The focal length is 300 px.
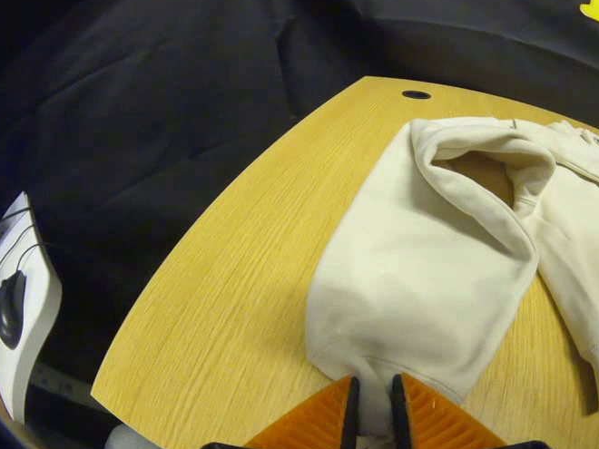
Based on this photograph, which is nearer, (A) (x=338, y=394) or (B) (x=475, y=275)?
(A) (x=338, y=394)

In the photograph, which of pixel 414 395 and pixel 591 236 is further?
pixel 591 236

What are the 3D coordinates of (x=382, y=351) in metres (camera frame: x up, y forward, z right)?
(-0.074, 0.131, 0.040)

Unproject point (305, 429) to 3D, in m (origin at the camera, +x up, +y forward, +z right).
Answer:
(-0.085, 0.084, -0.004)

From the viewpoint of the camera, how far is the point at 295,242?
0.704 feet

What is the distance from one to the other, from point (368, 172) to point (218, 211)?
14.5cm

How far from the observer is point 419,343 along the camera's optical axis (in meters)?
0.129

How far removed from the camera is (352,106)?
41.3 centimetres

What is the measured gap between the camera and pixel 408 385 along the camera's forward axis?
4.27 inches

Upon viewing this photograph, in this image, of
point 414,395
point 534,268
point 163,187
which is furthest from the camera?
point 163,187

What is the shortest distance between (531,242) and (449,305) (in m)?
0.080

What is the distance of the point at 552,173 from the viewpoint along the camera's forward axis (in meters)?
0.155

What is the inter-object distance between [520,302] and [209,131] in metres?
0.682

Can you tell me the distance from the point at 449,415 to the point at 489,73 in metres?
0.706

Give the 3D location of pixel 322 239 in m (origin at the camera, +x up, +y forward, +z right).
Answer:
(-0.012, 0.212, 0.017)

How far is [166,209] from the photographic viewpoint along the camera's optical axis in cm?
66.9

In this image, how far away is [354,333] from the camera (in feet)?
0.465

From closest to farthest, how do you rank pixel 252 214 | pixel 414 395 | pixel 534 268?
pixel 414 395, pixel 534 268, pixel 252 214

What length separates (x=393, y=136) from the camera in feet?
1.061

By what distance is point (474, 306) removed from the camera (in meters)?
0.137

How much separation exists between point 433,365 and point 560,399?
0.298ft

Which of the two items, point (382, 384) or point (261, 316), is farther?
point (261, 316)

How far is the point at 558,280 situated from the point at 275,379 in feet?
0.654
